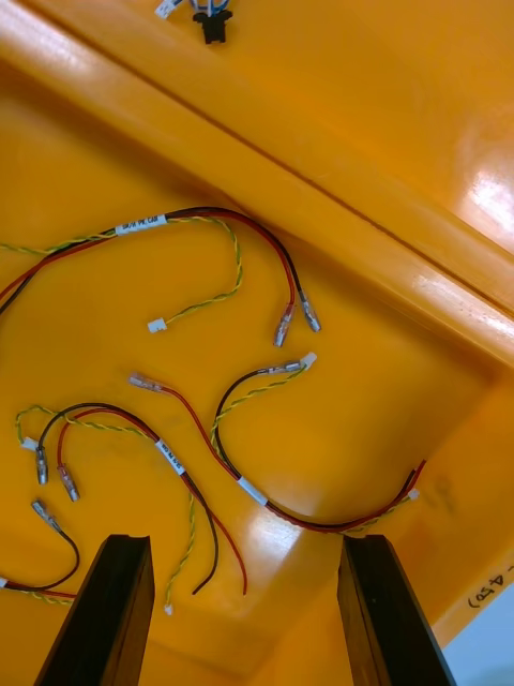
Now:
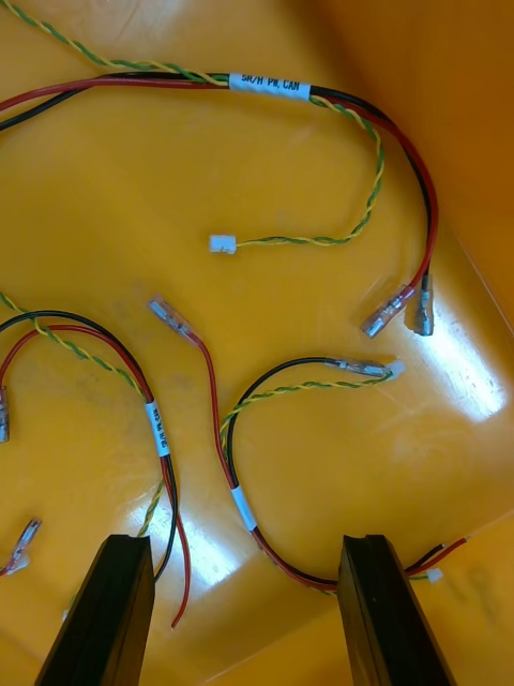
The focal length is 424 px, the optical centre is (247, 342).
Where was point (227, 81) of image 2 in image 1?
[115, 233]
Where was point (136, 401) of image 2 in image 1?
[148, 443]
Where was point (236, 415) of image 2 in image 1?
[216, 429]
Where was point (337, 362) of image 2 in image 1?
[267, 370]
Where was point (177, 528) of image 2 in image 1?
[215, 522]
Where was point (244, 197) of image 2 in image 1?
[159, 291]
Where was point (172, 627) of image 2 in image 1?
[244, 594]
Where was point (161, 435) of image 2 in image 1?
[174, 460]
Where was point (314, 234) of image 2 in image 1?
[212, 295]
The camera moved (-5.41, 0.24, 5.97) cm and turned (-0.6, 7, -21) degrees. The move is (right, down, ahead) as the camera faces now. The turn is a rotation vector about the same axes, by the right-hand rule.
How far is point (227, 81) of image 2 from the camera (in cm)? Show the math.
Same point in image 1: (115, 233)
Lens distortion: small
Without the rotation = (115, 233) rotated by (0.6, -7, 21) degrees = (108, 172)
Shift in x = 108 - 227 = -119 px
Pixels from centre = 108 - 247 = -139 px
Depth = (focal length · move right - pixels from centre · move ahead) / shift = (424 · (-5.41) - (-139) · 5.97) / (-119) = (-2293.84 - (-829.83)) / (-119) = -1464.01 / (-119) = 12.3 cm
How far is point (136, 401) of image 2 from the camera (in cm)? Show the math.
Same point in image 1: (148, 443)
Lens distortion: small
Without the rotation = (148, 443) rotated by (0.6, -7, 21) degrees = (62, 389)
Shift in x = 62 - 136 = -74 px
Pixels from centre = 62 - 247 = -185 px
Depth = (focal length · move right - pixels from centre · move ahead) / shift = (424 · (-5.41) - (-185) · 5.97) / (-74) = (-2293.84 - (-1104.45)) / (-74) = -1189.39 / (-74) = 16.1 cm
